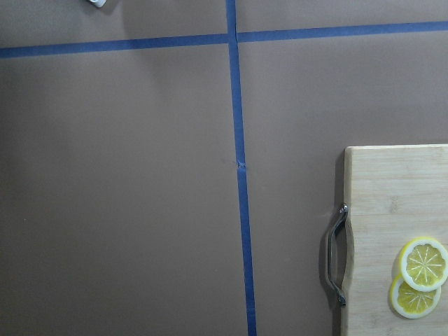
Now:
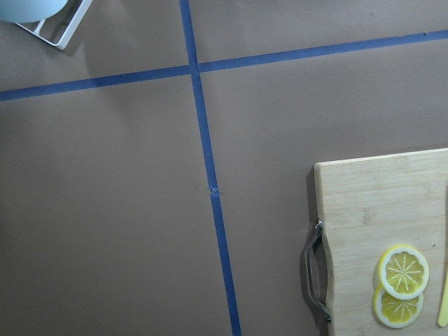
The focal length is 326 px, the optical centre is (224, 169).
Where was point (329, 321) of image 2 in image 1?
[343, 305]
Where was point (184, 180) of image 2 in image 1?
[212, 152]
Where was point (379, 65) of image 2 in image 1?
[424, 50]
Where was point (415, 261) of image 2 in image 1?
[437, 254]
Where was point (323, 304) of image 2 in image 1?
[339, 287]
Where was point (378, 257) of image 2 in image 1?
[400, 247]
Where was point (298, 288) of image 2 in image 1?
[315, 270]
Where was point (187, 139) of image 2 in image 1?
[219, 111]
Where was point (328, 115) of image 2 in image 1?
[365, 98]
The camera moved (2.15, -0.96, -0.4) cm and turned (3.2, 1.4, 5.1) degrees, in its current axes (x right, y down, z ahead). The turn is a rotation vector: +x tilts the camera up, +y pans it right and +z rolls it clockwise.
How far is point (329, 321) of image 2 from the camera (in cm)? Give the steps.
In image 1: (343, 305)
Lens distortion: small
Corrected for the turn = (343, 305) rotated by (-3.2, -1.4, -5.1) degrees = (349, 314)
Parallax in x = 349 - 329 = 20 px
Pixels from centre = 349 - 224 = 125 px
Depth = (focal length × move right - pixels from centre × move ahead) / parallax = (326 × 2.15 - 125 × (-0.4)) / 20 = (700.9 - (-50)) / 20 = 750.9 / 20 = 37.5 cm
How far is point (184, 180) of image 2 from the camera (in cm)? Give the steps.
In image 1: (212, 152)
Lens distortion: small
Corrected for the turn = (212, 152) rotated by (-3.2, -1.4, -5.1) degrees = (203, 172)
Parallax in x = 203 - 184 = 19 px
Pixels from centre = 203 - 224 = -21 px
Depth = (focal length × move right - pixels from centre × move ahead) / parallax = (326 × 2.15 - (-21) × (-0.4)) / 19 = (700.9 - 8.4) / 19 = 692.5 / 19 = 36.4 cm
